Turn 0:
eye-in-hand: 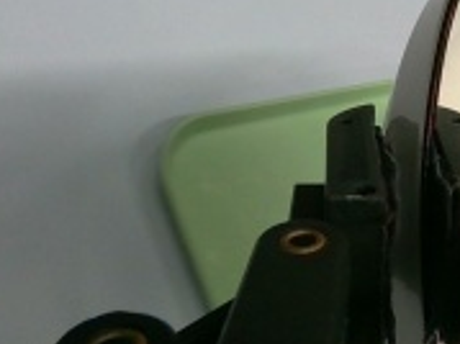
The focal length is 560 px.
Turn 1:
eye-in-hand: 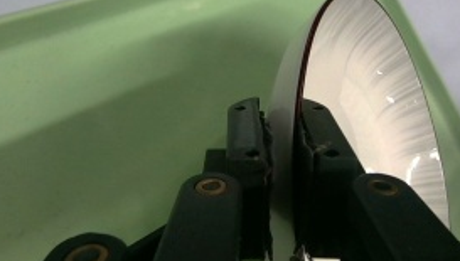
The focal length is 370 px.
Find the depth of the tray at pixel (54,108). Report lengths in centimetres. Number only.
13.9
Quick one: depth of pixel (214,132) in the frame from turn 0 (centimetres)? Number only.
32.1
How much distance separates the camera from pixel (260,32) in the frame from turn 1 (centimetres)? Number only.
20.7
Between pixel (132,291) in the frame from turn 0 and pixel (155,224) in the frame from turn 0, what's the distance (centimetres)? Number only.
3.4
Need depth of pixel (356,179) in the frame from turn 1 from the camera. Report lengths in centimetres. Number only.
7.4
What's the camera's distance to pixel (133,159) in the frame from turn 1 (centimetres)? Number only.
15.1
